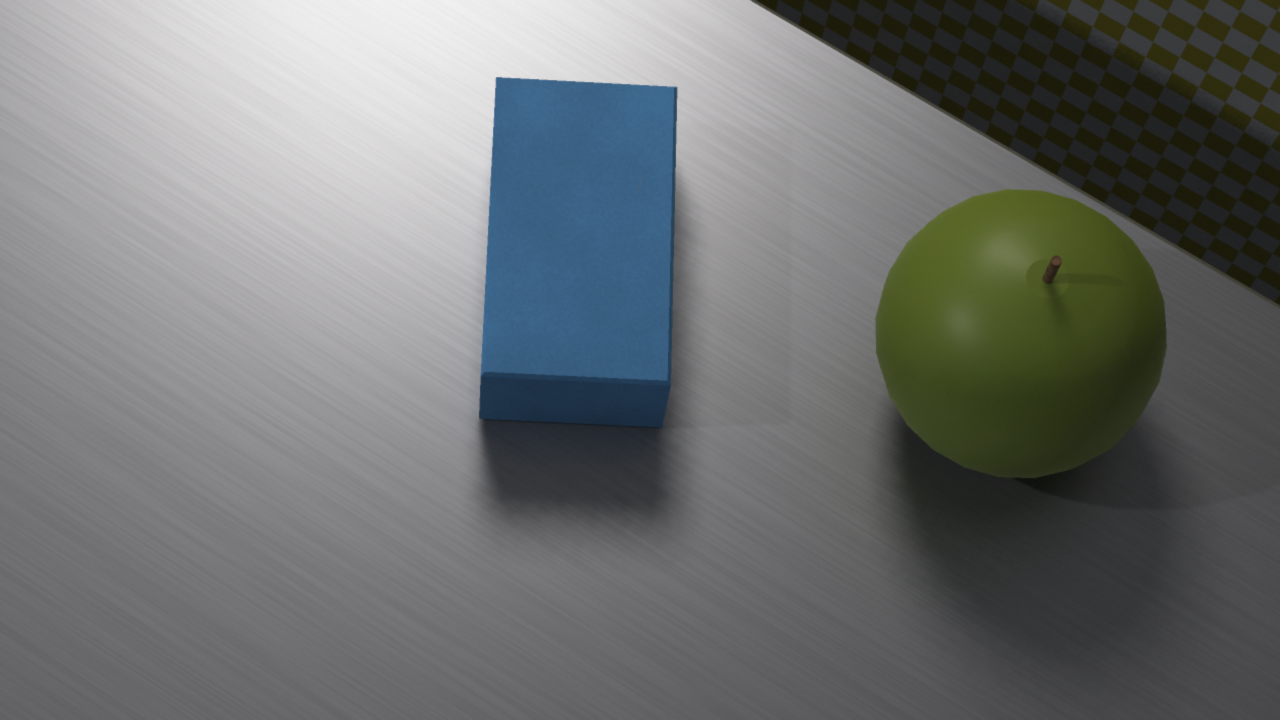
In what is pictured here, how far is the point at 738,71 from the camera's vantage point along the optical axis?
717mm

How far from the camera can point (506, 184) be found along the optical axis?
0.667 metres

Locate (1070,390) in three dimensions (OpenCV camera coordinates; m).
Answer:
(0.099, 0.007, 0.628)

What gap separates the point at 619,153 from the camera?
0.672 m

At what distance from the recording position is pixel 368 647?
650 mm

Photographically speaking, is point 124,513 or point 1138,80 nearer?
point 124,513

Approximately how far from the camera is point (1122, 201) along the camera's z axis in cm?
123.9

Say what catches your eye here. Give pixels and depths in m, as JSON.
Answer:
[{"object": "block", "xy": [580, 253], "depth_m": 0.661}]

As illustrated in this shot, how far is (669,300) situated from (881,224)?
0.241 ft

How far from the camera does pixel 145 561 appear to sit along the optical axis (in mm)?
655

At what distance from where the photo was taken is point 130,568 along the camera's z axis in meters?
0.654

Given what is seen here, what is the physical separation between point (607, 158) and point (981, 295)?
0.336ft

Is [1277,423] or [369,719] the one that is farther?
[1277,423]

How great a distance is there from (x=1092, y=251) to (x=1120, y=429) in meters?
0.043

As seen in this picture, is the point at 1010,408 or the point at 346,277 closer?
the point at 1010,408

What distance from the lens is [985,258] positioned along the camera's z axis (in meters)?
0.632

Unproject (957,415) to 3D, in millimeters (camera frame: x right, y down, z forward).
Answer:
(74, 13, 635)

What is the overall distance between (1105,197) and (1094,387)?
629mm
